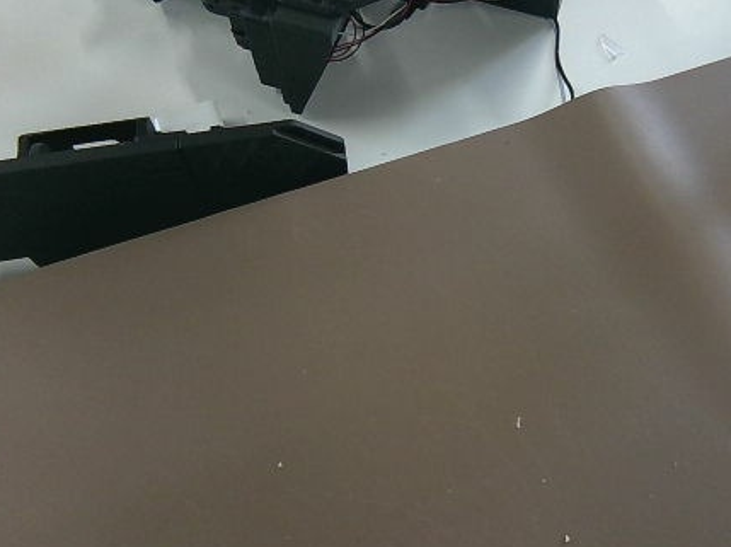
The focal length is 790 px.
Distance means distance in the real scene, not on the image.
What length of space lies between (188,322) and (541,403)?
232 mm

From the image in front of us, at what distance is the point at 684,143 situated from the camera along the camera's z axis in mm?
563

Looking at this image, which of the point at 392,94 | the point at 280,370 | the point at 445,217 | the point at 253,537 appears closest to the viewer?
the point at 253,537

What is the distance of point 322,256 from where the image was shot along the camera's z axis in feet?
1.768

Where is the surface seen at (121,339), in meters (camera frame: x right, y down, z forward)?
(-0.156, 0.042, 0.522)

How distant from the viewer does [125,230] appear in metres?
0.605

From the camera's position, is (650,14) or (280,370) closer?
(280,370)

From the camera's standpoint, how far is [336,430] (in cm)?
49.3

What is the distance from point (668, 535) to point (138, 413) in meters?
0.327

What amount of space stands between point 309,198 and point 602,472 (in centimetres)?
26.5

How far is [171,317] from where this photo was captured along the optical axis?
0.526 metres

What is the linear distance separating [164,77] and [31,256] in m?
0.210

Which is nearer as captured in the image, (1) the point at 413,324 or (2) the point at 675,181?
(1) the point at 413,324

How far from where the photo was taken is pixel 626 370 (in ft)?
1.638

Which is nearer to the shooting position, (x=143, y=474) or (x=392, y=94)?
(x=143, y=474)

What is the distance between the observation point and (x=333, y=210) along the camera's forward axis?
553 mm

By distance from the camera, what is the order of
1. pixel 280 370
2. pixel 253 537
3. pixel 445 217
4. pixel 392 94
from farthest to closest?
pixel 392 94, pixel 445 217, pixel 280 370, pixel 253 537

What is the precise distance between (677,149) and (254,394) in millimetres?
344

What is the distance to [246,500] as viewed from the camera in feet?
1.572

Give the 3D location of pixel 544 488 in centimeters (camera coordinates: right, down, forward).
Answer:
(10.7, 12.9, 47.4)

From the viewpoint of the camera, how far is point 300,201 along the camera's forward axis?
21.89 inches

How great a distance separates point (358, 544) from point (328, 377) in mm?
102

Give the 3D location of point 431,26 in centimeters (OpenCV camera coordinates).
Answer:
(6.3, -23.6, 74.6)
